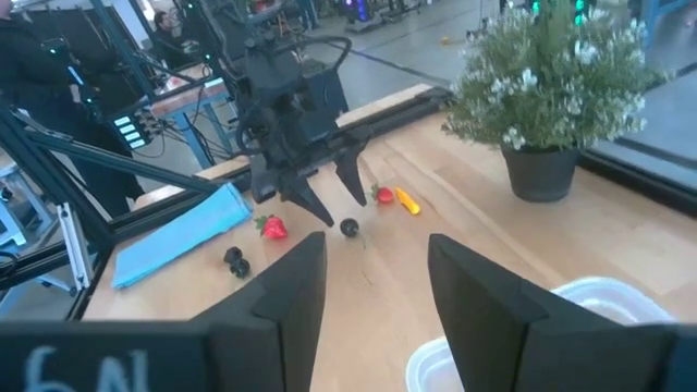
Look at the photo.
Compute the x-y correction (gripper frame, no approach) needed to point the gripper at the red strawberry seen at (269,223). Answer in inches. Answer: left 5.0; down 6.5
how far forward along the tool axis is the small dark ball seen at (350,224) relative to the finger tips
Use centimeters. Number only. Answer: 33.2
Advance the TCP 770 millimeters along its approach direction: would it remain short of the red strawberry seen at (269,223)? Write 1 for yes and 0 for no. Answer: 0
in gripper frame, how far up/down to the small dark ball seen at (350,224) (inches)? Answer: down 5.8
